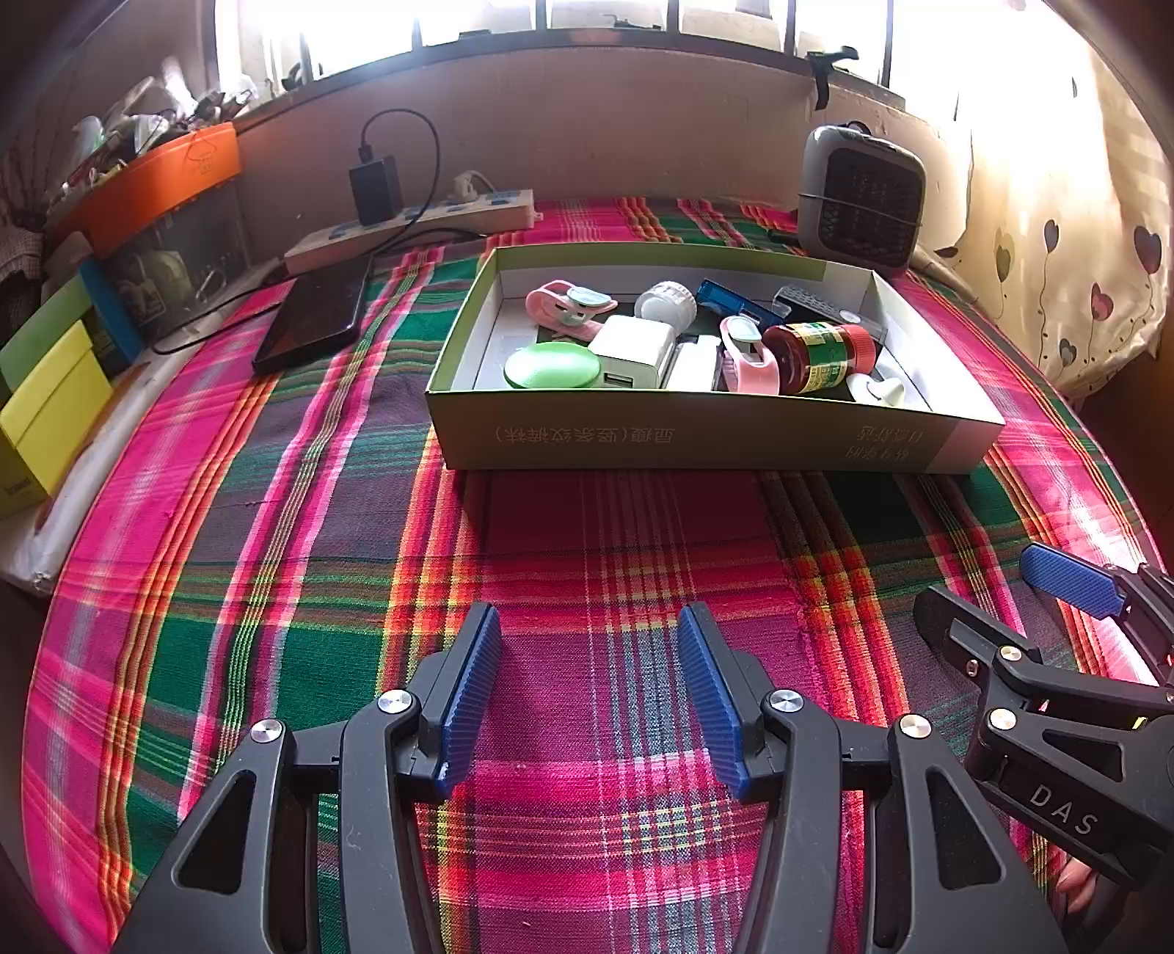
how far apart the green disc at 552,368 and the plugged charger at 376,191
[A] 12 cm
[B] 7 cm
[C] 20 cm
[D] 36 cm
[D] 36 cm
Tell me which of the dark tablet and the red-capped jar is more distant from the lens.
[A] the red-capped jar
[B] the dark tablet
[B] the dark tablet
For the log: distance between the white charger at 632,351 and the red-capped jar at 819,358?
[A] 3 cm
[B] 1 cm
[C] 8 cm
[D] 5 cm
[C] 8 cm
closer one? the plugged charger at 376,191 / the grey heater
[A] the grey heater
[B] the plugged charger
[A] the grey heater
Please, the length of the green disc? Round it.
3 cm.
